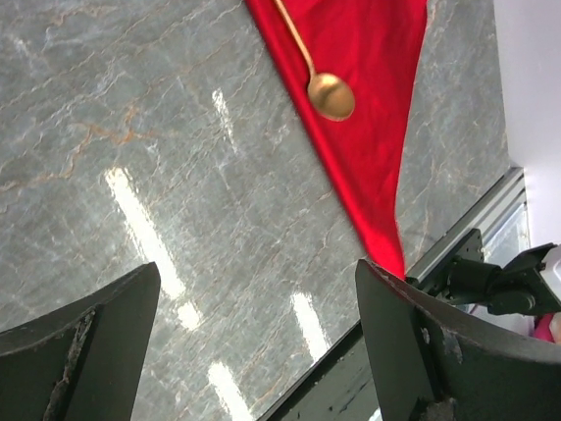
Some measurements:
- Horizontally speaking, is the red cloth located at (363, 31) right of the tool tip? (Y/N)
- Y.
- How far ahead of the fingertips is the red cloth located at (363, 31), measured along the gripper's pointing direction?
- ~13.5 inches.
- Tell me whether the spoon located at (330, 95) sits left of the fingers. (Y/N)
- N.
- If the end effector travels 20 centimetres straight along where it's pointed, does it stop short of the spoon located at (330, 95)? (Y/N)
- Y.
